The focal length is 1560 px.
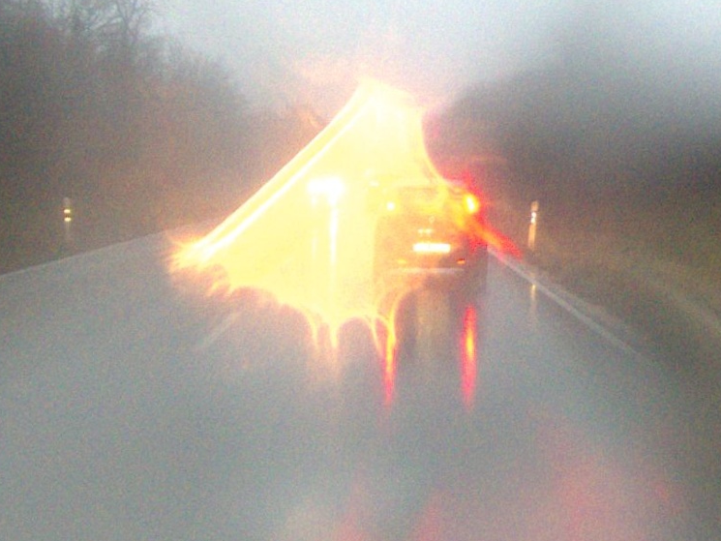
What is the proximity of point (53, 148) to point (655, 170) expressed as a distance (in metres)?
17.0

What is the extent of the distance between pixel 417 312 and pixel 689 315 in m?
5.66

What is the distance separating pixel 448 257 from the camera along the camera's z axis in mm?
21871

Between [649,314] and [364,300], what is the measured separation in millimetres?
6172

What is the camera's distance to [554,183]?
31407 millimetres

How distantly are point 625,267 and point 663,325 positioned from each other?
9.05 metres

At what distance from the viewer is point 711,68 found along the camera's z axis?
34.3 metres

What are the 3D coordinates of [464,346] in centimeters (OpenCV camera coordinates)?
(146, 102, 2202)

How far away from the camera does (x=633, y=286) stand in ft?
66.8

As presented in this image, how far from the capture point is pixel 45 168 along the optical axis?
44692 millimetres

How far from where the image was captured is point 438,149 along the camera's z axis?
72.4 feet

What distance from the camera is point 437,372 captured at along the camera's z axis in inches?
865

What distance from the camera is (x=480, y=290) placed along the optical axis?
855 inches

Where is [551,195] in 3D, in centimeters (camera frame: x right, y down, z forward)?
(385, -145, 3137)

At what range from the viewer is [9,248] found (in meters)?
35.0

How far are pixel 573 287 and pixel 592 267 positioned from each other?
6.86 feet

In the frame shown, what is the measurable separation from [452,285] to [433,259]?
0.44 metres

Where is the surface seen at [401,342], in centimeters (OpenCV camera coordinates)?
(57, 94, 2186)
